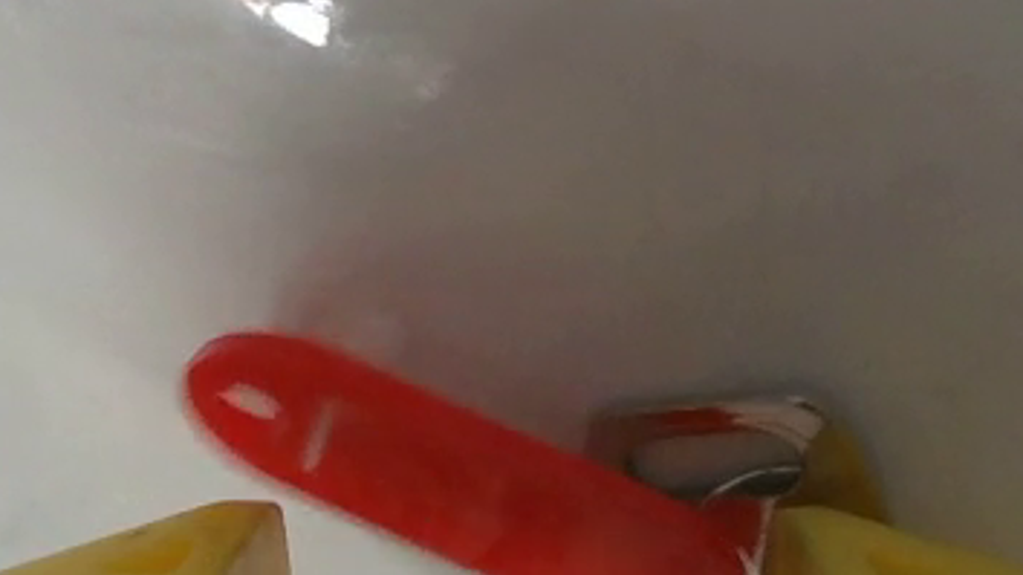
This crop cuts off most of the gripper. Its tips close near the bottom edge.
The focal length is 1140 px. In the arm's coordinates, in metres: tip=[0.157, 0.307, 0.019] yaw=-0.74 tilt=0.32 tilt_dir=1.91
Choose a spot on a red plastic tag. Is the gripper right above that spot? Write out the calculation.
Red plastic tag: at (411, 463)
Spot straight below the gripper: (527, 559)
Error right in the image ~ -0.010 m
Error up in the image ~ 0.008 m
Image right, in the arm's axes = (cos(yaw), sin(yaw)) = (cos(-0.74), sin(-0.74)) = (0.738, -0.674)
Image up, in the arm's axes = (-sin(yaw), cos(yaw)) = (0.674, 0.738)
Move = error right * image right + error up * image up = -0.010 * (0.738, -0.674) + 0.008 * (0.674, 0.738) = (-0.002, 0.013) m
Target = tip + move = (0.157, 0.307) + (-0.002, 0.013) = (0.155, 0.320) m
Length of the move = sqrt((-0.002)**2 + 0.013**2) = 0.013 m
Lined up (within 0.02 m)? 0.013 < 0.02, so yes
